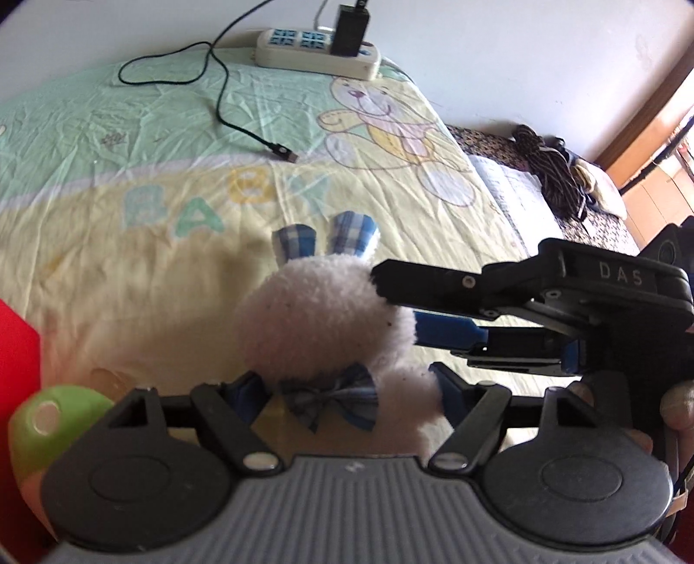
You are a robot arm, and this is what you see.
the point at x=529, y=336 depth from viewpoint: 16.1 centimetres.
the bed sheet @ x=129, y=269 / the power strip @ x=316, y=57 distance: 33.9 centimetres.
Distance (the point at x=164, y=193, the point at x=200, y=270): 8.0 centimetres.
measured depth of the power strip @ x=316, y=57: 33.4 centimetres.
